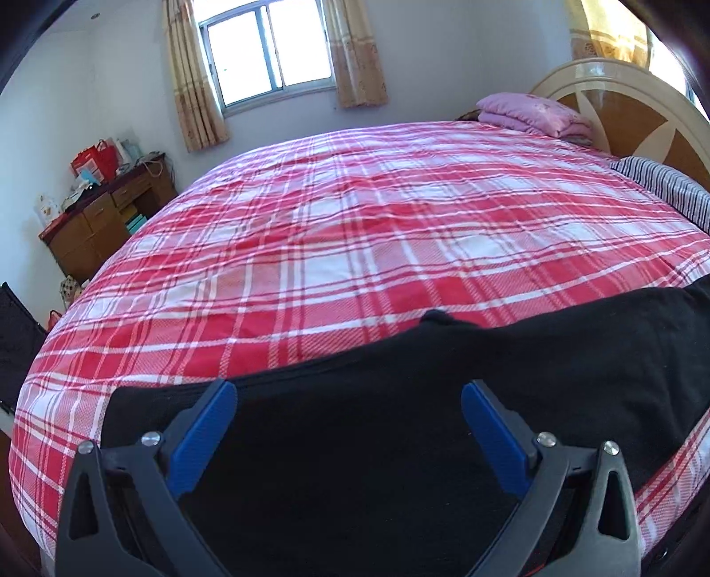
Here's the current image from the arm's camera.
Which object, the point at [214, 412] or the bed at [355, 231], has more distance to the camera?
bed at [355, 231]
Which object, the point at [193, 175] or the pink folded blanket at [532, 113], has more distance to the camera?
point at [193, 175]
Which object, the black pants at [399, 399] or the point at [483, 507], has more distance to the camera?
black pants at [399, 399]
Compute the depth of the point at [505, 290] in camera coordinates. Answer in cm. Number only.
20.5
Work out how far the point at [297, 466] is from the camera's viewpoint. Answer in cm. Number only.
12.4
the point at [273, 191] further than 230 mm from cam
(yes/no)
Yes
